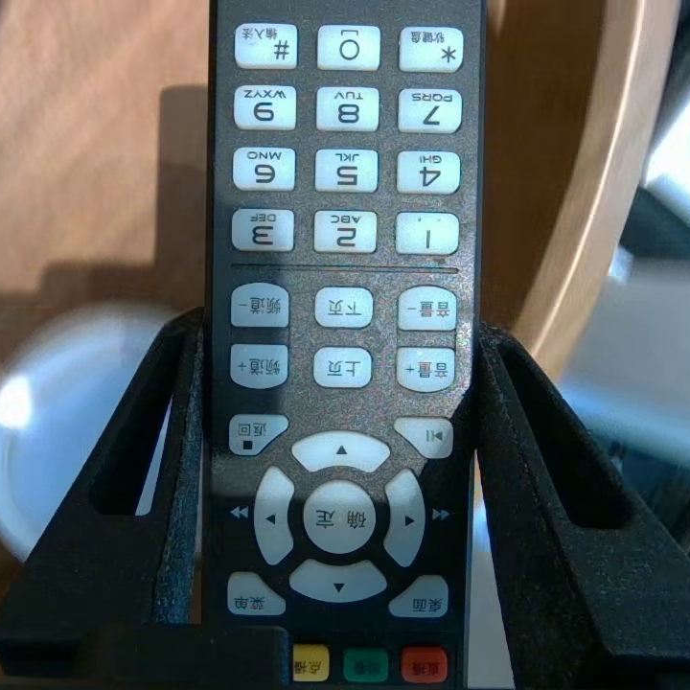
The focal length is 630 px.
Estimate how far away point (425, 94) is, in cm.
8.4
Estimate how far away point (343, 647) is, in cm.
8.6
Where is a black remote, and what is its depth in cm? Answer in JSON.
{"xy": [343, 287], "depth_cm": 8.6}
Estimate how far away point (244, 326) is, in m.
0.09
